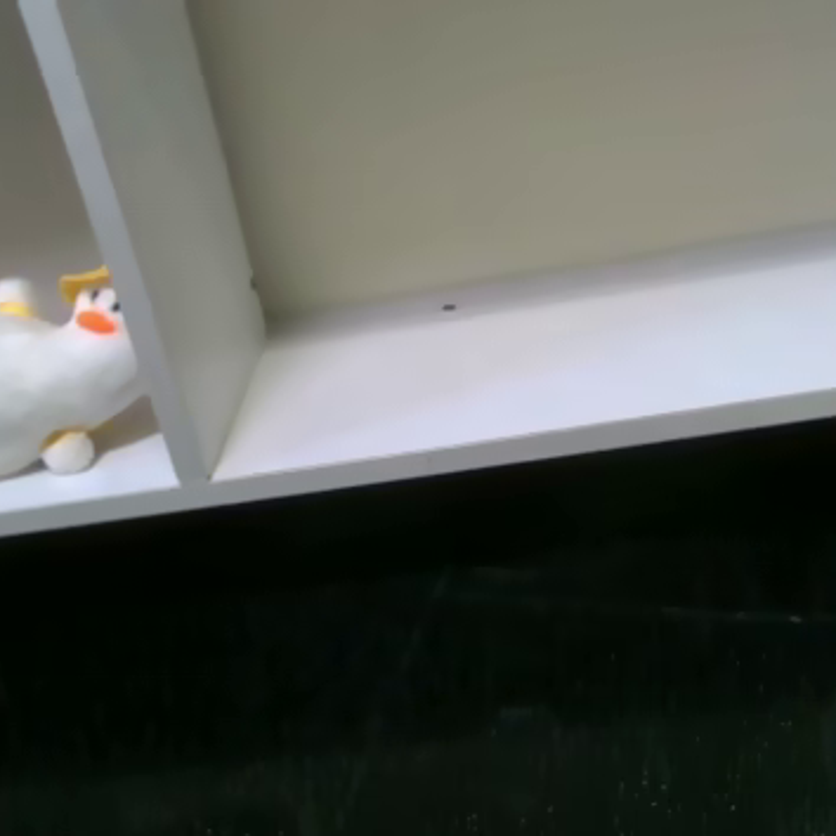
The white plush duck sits 0.282 m from the gripper's fingertips.
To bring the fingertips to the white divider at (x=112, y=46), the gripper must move 0.100 m to the left, 0.068 m up and 0.243 m forward.
